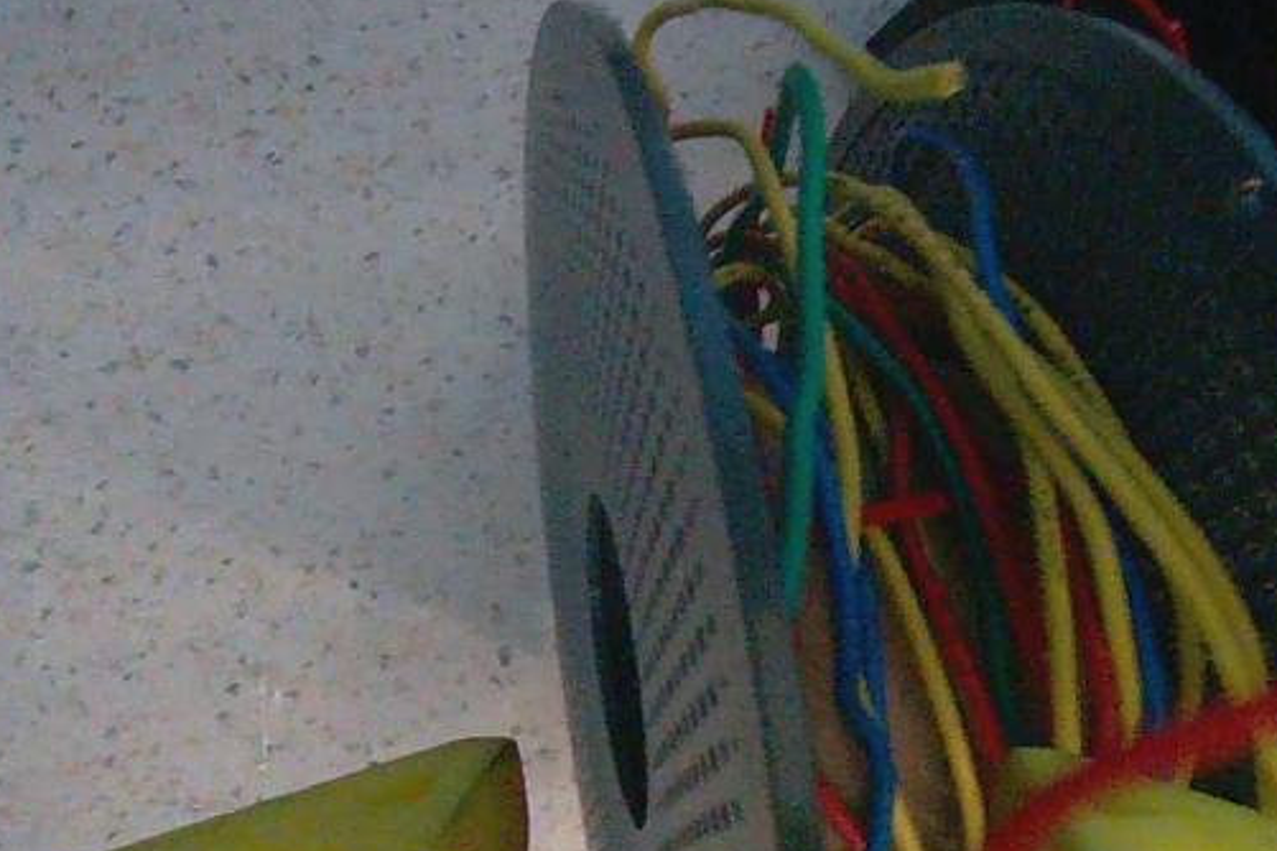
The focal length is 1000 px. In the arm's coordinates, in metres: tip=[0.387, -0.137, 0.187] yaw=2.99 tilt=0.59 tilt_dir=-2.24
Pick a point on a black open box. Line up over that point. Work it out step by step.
Black open box: pixel (1255, 54)
Spot straight below the gripper: (757, 798)
Offset right in the picture ≈ 0.187 m
Offset up in the picture ≈ 0.147 m
Picture right, in the arm's axes = (cos(yaw), sin(yaw)) = (cos(2.99), sin(2.99)) = (-0.989, 0.151)
Picture up, in the arm's axes = (-sin(yaw), cos(yaw)) = (-0.151, -0.989)
Move = offset right * picture right + offset up * picture up = 0.187 * (-0.989, 0.151) + 0.147 * (-0.151, -0.989) = (-0.207, -0.117) m
Target = tip + move = (0.387, -0.137) + (-0.207, -0.117) = (0.180, -0.254) m
Distance to move = sqrt((-0.207)^2 + (-0.117)^2) = 0.238 m
Lined up to begin with (within 0.02 m)? 0.238 >= 0.02, so no
